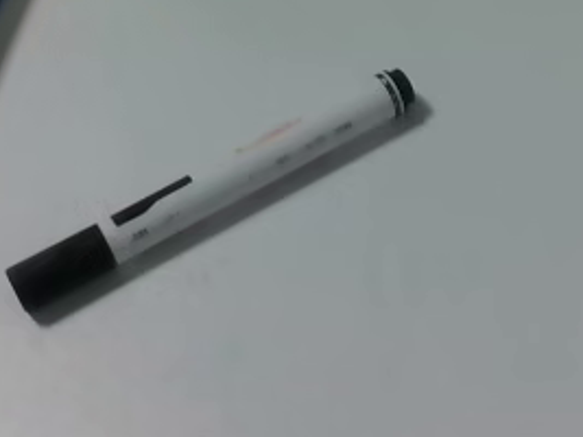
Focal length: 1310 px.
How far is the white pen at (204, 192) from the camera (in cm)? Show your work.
True size ≈ 14.2 cm
Endpoints: (18, 292), (410, 84)
Size in pixels = √((410 − 18)² + (292 − 84)²) = 444 px
Distance = focal length × true size / size in pixels = 1310 × 14.2 / 444 = 41.9 cm
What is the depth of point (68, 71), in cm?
47.6
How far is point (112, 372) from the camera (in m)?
0.395
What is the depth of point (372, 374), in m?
0.386
